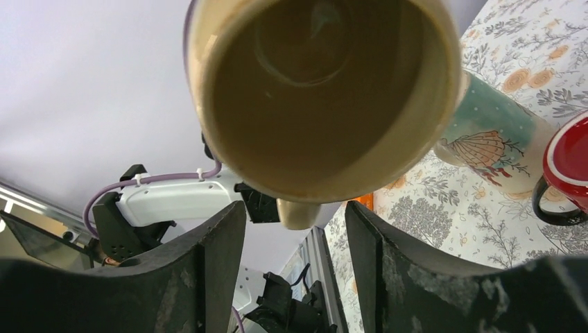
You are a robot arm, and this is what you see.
Which is closer: pixel (530, 104), pixel (41, 103)? -> Looking at pixel (530, 104) and pixel (41, 103), what sits nearer the lens is pixel (530, 104).
how far pixel (41, 103) from pixel (530, 104) -> Measured point to point, pixel (41, 103) and pixel (530, 104) are 969 mm apart.
What's the distance from my viewpoint to pixel (405, 204)? -> The camera sees pixel (405, 204) at a depth of 524 mm.
Please determine whether pixel (321, 167) is closer to the camera than pixel (208, 81). -> no
